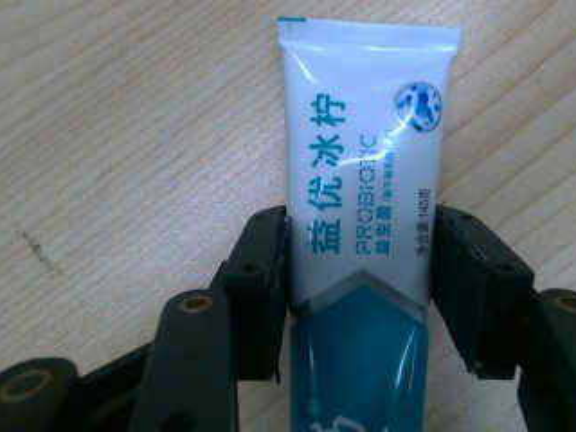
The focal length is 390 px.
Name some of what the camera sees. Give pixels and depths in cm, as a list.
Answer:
- tube (362, 135): 9.3 cm

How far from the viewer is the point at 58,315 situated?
12.1cm

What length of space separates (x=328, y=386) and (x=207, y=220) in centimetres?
5.5

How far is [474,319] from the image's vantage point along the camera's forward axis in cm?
7.0

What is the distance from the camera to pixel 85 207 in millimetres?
118

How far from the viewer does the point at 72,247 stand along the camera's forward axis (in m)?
0.12

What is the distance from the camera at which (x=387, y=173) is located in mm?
92

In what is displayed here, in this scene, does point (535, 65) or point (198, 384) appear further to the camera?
point (535, 65)

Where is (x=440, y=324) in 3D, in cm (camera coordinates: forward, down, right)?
(10.9, 3.1, 4.4)

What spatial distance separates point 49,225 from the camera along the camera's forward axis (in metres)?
0.12

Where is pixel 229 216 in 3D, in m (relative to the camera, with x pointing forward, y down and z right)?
(0.113, 0.000, -0.016)

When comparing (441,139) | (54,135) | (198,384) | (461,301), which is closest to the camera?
(198,384)

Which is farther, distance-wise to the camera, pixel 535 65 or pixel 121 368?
pixel 535 65

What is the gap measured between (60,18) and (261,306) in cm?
10.3

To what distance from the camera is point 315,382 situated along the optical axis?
90 mm

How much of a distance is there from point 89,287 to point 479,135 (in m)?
0.12

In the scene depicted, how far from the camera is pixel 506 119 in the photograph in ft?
0.34
